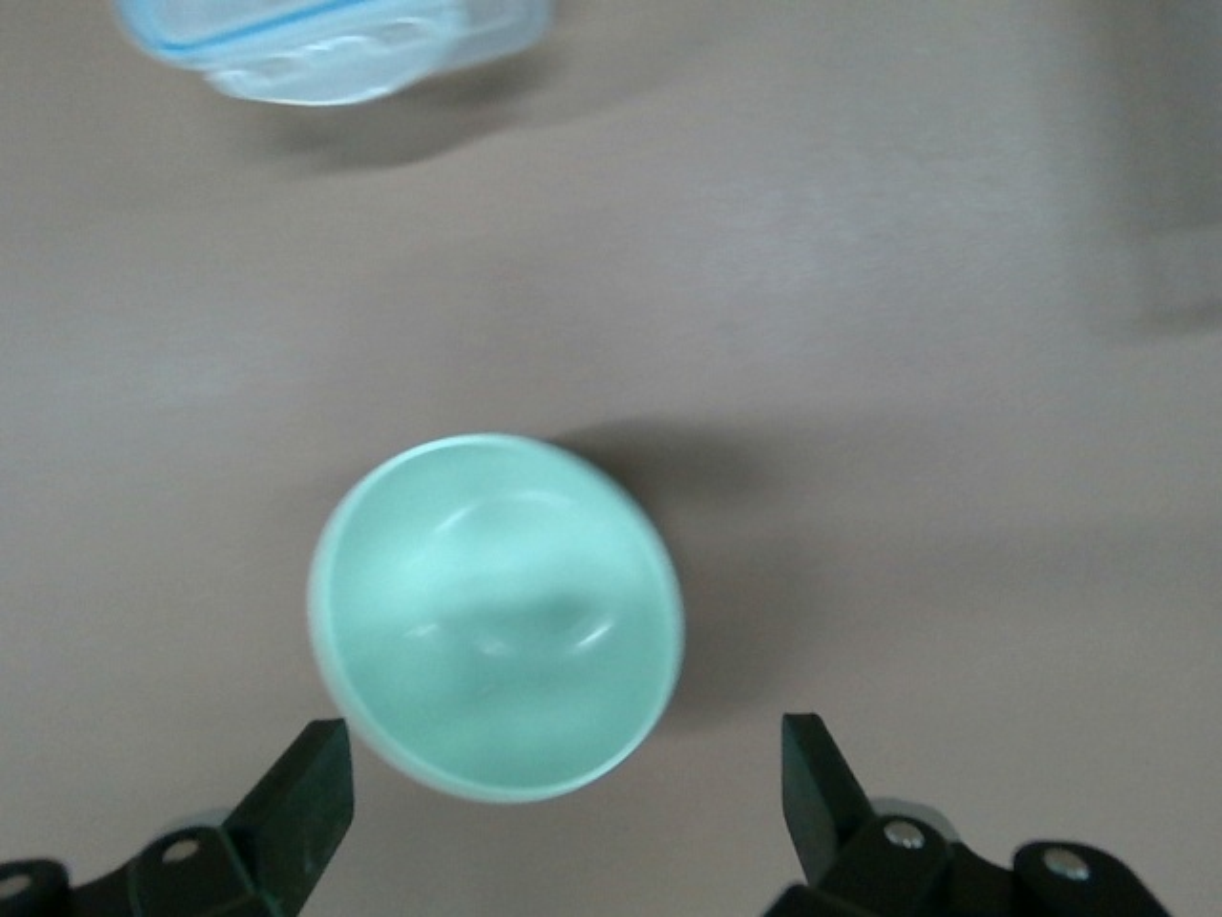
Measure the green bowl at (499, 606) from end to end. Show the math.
Physical size ≈ 13.8 cm
Opposite edges: (361, 482), (630, 751)
Apparent size = √((630 - 361)² + (751 - 482)²) = 380 px
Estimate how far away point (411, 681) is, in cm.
30.0
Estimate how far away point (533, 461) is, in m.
0.277
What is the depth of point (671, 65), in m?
0.268
